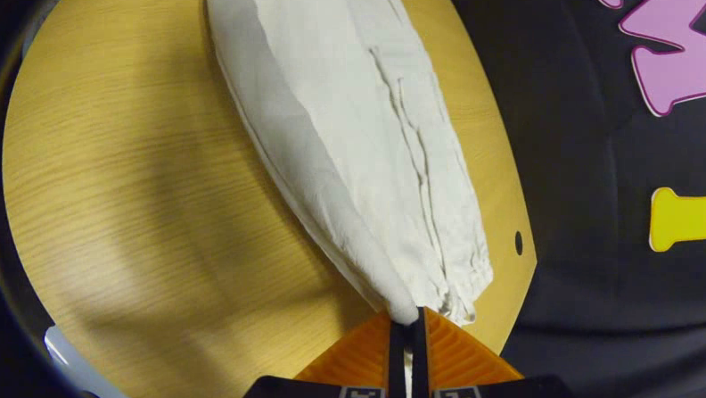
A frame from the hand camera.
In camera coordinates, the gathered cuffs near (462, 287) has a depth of 296 millimetres.
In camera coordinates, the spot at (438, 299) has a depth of 267 millimetres.
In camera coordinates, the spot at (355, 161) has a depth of 228 millimetres.
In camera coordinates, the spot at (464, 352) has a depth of 93 millimetres.
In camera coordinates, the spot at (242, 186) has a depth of 164 millimetres.
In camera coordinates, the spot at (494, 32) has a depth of 483 millimetres.
